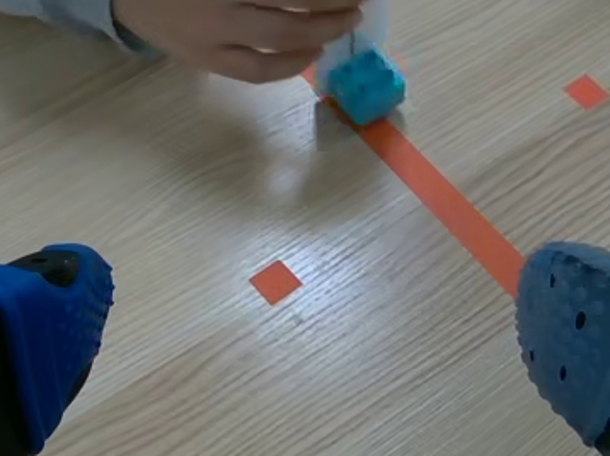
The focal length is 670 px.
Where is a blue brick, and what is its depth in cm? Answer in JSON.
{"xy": [367, 87], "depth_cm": 37.4}
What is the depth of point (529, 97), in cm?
39.1
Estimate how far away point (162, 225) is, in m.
0.37
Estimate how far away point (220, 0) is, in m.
0.31
